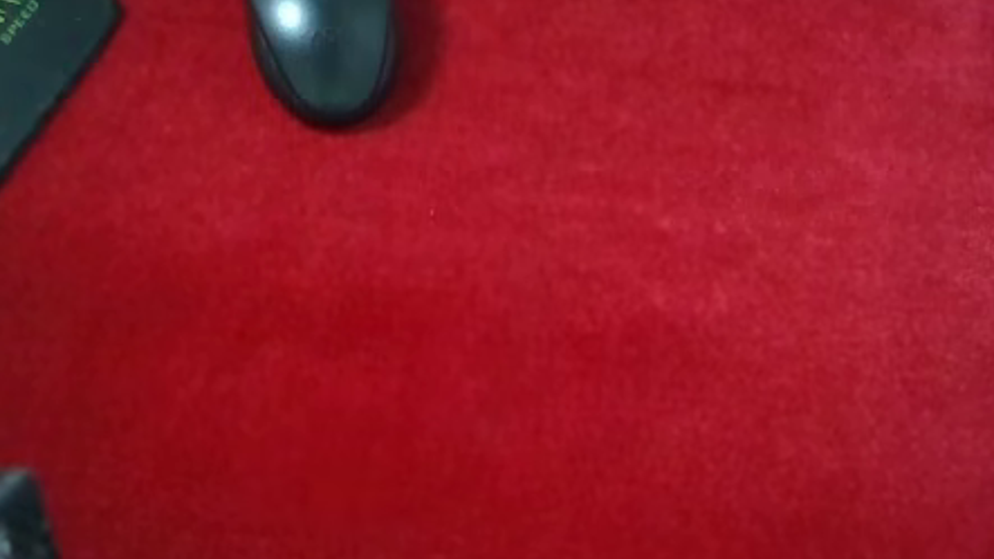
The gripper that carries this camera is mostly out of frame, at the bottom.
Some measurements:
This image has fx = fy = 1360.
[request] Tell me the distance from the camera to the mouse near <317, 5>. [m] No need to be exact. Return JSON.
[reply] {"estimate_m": 0.48}
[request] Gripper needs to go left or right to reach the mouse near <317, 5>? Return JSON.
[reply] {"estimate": "left"}
